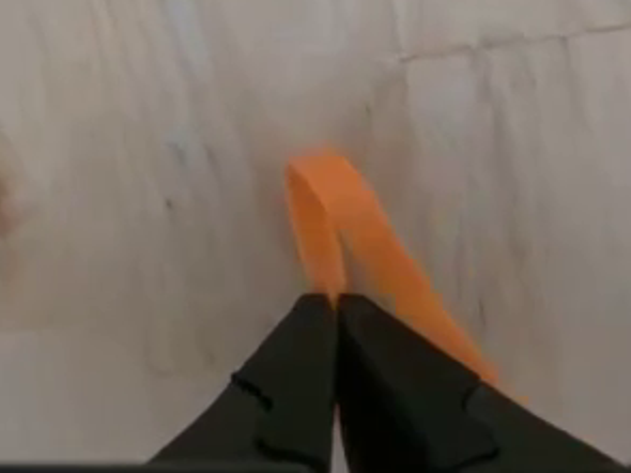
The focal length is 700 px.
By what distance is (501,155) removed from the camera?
0.12 meters

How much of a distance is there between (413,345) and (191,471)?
0.181 ft

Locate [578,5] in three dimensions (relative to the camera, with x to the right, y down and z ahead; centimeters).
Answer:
(4.5, -4.0, 12.1)

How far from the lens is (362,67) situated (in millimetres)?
122

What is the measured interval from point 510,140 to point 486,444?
0.07m

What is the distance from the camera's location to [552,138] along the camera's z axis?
4.90 inches

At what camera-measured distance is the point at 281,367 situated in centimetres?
7.9

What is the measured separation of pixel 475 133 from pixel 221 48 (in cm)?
4.7

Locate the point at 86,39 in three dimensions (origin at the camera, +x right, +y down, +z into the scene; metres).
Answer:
(-0.041, -0.035, 0.119)

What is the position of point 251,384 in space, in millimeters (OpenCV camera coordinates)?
(-7, 16, 74)

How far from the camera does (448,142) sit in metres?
0.12

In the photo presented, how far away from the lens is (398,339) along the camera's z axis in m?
0.09

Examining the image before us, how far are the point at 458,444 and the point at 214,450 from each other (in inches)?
0.86

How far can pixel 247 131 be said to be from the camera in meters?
0.12

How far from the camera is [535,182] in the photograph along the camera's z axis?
0.13 metres

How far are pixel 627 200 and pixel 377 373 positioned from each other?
0.07 m

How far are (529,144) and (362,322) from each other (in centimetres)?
5.2

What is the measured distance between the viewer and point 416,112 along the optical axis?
123 millimetres
